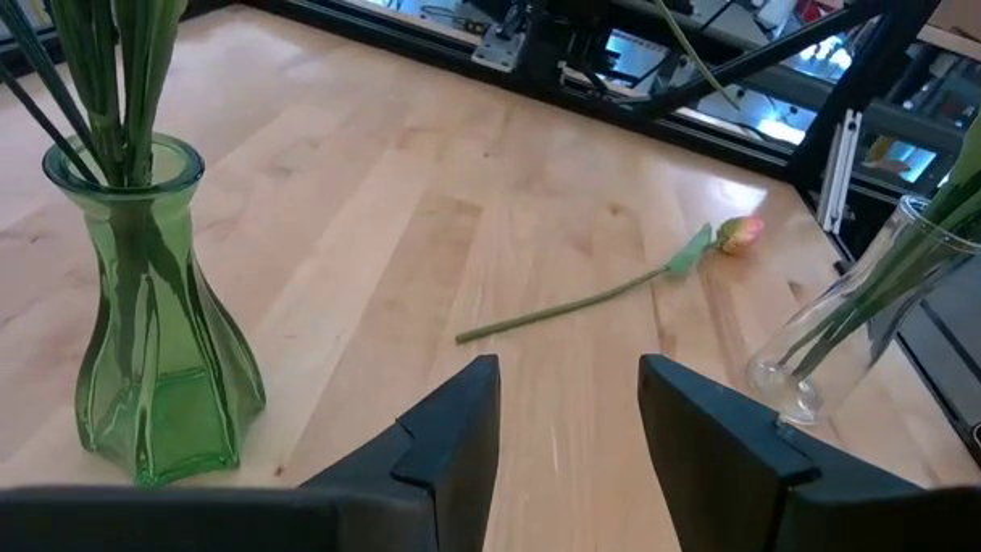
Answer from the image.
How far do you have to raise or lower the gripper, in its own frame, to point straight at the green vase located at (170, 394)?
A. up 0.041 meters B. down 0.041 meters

B.

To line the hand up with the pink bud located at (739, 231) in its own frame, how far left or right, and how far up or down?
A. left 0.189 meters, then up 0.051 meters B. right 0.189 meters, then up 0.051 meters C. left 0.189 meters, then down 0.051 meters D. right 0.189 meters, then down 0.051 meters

D.

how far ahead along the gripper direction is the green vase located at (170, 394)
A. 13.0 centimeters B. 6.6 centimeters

B.

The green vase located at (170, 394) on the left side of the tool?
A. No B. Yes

B.

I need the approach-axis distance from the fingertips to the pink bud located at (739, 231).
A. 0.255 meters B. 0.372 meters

B.

